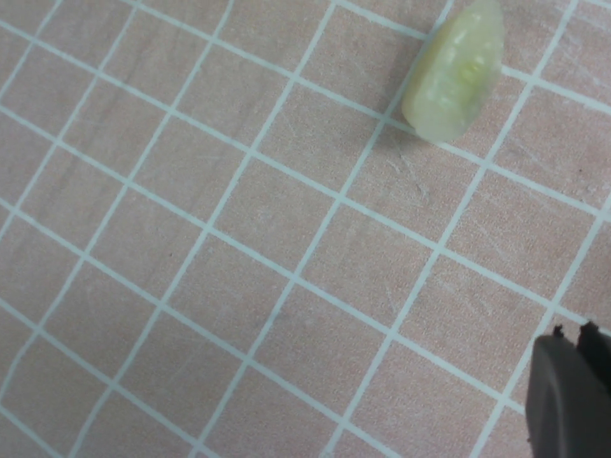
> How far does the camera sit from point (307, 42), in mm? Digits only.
273
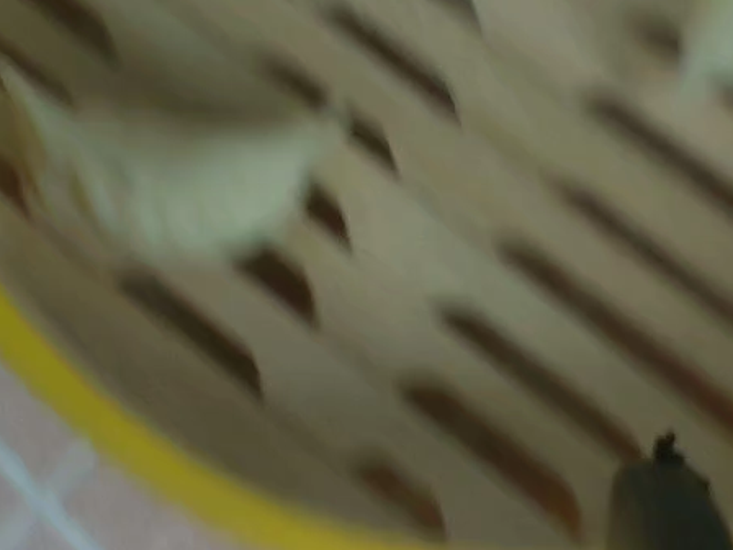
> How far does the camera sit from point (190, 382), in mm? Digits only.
257
